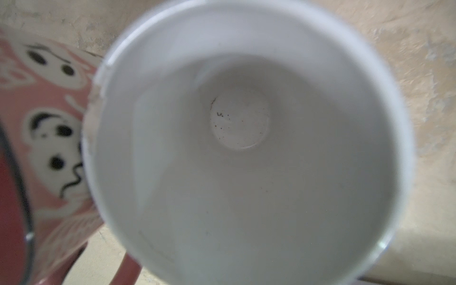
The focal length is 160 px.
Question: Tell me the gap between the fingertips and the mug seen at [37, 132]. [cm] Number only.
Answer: 8.8

